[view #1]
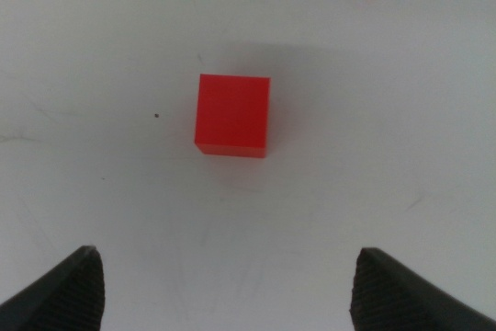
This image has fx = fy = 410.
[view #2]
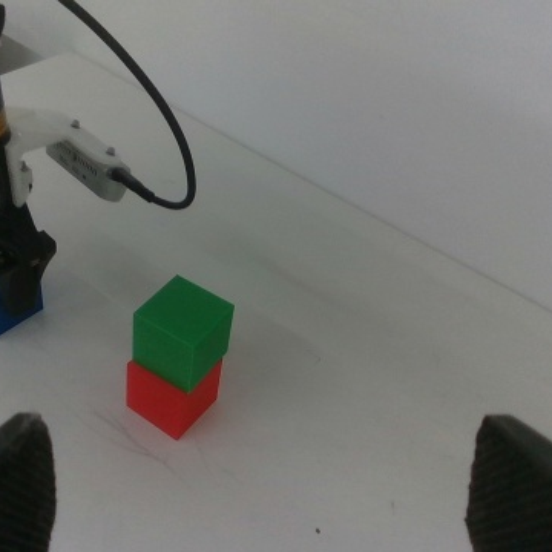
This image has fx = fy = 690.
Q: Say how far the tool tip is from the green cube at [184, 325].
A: About 328 millimeters.
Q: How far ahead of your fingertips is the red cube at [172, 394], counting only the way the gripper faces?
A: About 318 millimeters.
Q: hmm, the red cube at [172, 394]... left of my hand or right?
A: Left.
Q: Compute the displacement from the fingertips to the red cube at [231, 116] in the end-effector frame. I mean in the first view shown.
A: 11 millimeters to the right; 8 millimeters up; 172 millimeters forward.
